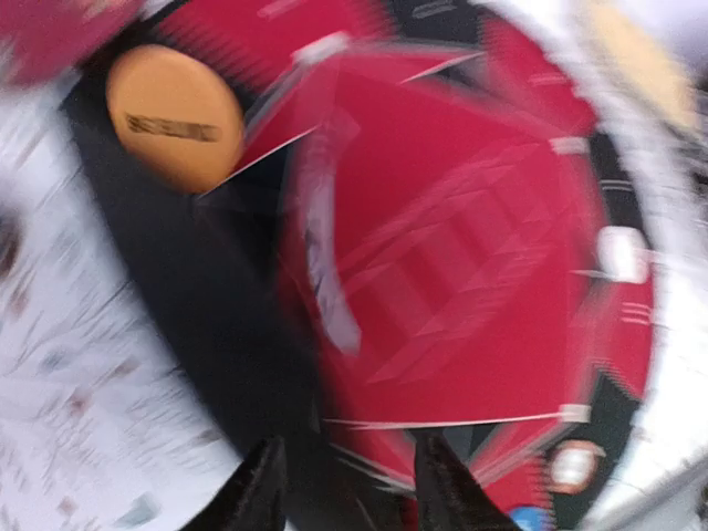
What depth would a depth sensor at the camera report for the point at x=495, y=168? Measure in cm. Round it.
Around 23 cm
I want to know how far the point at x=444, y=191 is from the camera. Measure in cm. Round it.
Around 21 cm
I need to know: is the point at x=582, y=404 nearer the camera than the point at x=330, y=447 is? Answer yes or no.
No
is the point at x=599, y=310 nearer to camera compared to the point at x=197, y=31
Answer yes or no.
No
